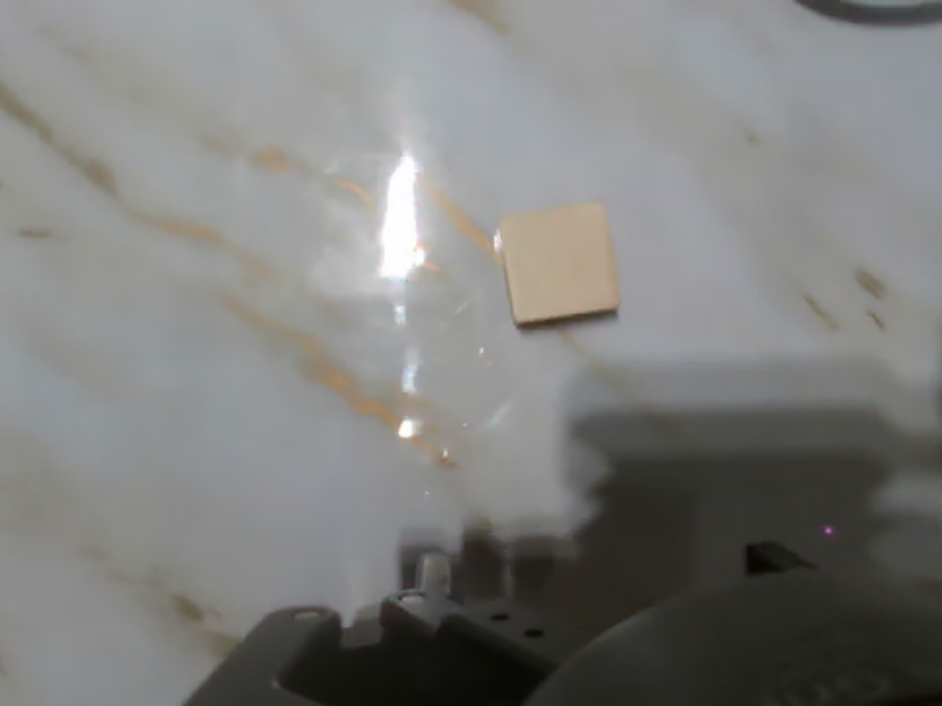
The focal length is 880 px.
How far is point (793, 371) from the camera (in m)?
0.269
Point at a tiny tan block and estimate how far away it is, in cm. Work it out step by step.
Position in the image: (556, 242)
Edges: (505, 271), (613, 254)
Span in the image = sqrt((613 - 505)**2 + (271 - 254)**2) = 109 px
Real span ~ 3.0 cm
Distance from the camera = focal length * real span / span in the image = 880 * 3.0 / 109 = 24.2 cm
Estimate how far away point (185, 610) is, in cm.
28.0
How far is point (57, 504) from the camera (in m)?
0.280
